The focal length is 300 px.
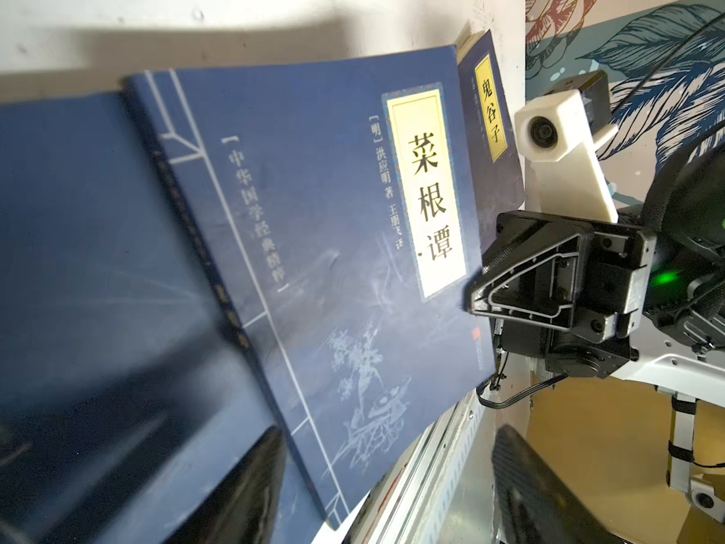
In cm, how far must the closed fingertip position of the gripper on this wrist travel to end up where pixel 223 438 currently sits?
5.8

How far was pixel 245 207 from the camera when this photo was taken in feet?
0.343

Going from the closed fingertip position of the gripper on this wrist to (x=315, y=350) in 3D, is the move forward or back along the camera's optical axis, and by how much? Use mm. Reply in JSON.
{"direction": "forward", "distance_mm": 38}

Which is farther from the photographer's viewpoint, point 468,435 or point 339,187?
point 468,435

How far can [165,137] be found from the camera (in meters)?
0.087

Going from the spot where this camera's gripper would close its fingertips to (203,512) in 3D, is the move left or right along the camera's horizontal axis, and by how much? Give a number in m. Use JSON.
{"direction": "left", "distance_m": 0.040}

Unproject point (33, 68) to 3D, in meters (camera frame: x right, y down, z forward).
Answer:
(-0.076, -0.044, 0.077)

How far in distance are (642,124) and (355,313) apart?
611 mm

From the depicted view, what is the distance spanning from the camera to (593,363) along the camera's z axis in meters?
0.328

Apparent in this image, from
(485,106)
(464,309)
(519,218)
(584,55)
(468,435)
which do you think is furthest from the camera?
(584,55)

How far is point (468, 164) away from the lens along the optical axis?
0.513 ft

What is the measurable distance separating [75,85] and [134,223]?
3.5 cm

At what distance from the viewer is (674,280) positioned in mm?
220

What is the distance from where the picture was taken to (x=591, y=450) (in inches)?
33.84

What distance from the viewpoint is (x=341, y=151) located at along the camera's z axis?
0.401ft

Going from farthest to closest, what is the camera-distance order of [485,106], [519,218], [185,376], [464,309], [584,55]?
1. [584,55]
2. [485,106]
3. [519,218]
4. [464,309]
5. [185,376]

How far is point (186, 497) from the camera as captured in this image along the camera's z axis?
105 millimetres

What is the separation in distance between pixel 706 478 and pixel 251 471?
918 millimetres

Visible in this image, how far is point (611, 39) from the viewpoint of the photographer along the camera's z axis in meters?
0.440

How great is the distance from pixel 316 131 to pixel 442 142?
65 mm

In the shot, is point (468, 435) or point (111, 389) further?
point (468, 435)

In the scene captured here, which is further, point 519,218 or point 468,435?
point 468,435

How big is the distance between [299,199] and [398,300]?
6.8 cm

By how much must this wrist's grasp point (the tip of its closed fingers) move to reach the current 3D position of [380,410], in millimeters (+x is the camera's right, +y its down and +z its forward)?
(3, 19, 67)

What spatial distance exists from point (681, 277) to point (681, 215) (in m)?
0.058

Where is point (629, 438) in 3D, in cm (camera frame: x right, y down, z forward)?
(72.1, 41.8, 77.3)

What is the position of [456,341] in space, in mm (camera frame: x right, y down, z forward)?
(58, 39, 181)
